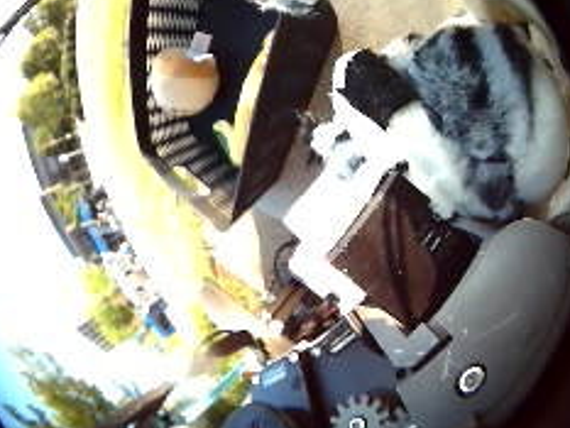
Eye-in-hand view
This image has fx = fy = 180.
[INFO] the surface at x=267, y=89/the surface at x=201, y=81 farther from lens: surface at x=201, y=81
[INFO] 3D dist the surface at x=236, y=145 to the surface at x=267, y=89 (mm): 158
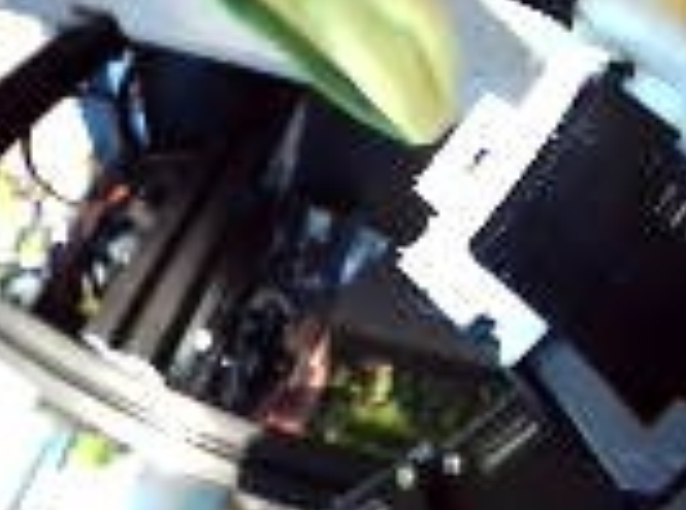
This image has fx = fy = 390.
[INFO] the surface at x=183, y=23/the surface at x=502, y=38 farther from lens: surface at x=183, y=23
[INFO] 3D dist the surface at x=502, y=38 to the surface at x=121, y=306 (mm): 252
